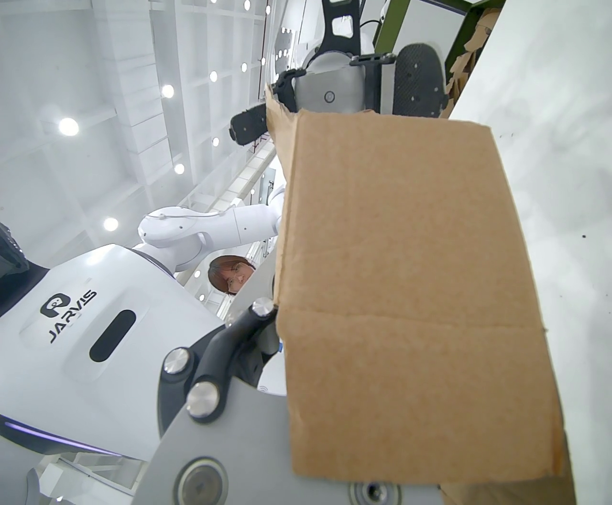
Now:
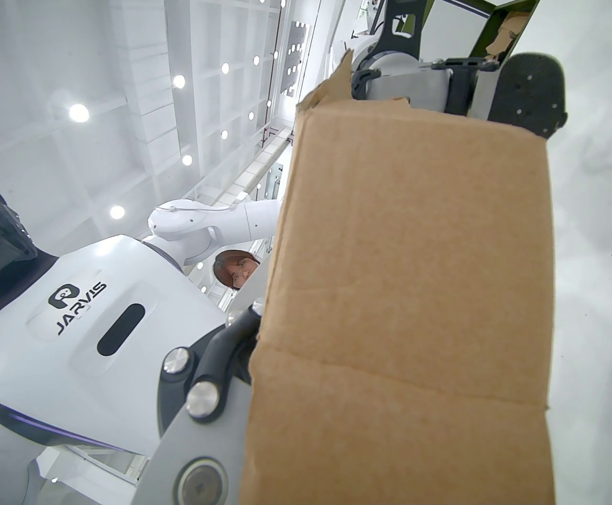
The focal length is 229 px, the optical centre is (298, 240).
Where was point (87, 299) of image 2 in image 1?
[78, 307]
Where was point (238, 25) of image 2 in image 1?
[224, 33]
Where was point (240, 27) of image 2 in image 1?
[227, 35]
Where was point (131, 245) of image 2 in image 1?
[121, 253]
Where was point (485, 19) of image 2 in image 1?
[462, 16]
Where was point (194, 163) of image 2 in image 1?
[187, 171]
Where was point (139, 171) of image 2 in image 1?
[131, 182]
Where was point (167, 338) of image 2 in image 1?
[160, 342]
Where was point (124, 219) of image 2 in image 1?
[118, 230]
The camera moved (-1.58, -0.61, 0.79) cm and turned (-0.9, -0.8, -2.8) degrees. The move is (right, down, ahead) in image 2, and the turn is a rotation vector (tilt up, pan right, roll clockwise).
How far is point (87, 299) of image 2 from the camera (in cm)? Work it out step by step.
In image 1: (78, 307)
Lens distortion: too large to triangulate
Depth ≈ 26.5 cm
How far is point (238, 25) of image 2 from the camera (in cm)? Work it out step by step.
In image 1: (224, 33)
Lens distortion: too large to triangulate
Depth ≈ 441.1 cm
